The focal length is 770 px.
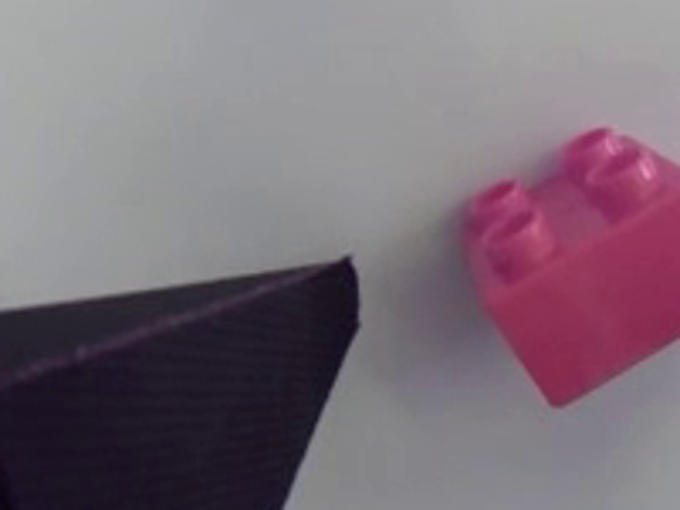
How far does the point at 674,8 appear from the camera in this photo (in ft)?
0.37

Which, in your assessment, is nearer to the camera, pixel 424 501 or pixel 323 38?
pixel 323 38

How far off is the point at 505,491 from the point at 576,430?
0.02 meters

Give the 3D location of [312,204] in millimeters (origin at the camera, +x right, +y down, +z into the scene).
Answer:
(-5, -8, 128)

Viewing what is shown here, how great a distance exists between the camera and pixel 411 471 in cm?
14.5

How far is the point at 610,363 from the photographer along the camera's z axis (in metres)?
0.10

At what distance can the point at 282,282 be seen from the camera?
0.348 ft

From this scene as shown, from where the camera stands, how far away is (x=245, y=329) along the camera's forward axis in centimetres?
9.6

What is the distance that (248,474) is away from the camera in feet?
0.32

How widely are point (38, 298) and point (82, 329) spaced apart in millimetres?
70

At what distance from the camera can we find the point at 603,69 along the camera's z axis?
0.383ft

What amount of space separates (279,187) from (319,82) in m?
0.02

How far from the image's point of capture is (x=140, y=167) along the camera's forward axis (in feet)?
0.42

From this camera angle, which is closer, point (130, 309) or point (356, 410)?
point (130, 309)

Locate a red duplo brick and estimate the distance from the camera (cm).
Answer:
(607, 265), 9.8 cm

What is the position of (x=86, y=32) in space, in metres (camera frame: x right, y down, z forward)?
(-0.044, -0.034, 0.121)

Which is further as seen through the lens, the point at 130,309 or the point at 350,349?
the point at 350,349
